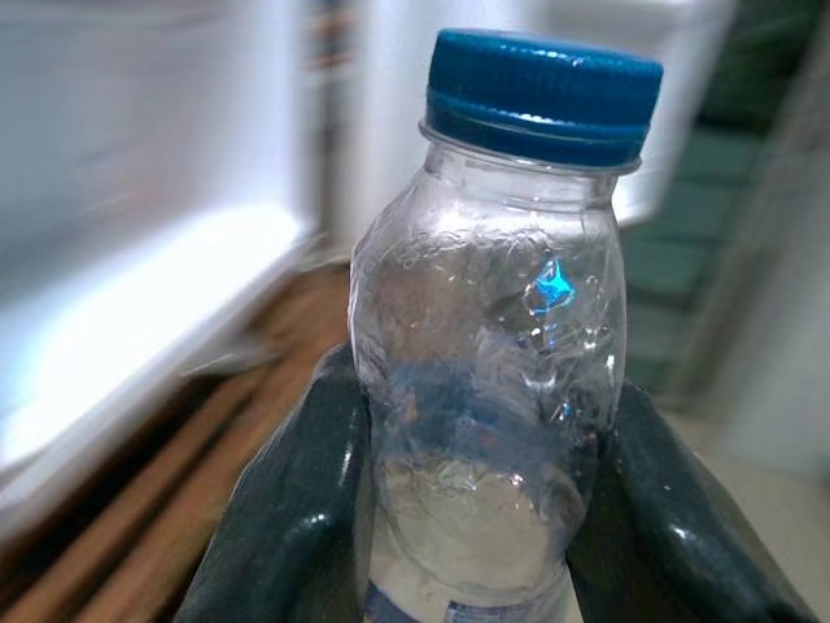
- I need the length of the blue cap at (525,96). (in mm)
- Around 28 millimeters
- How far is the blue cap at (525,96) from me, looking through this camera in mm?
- Around 60 millimeters
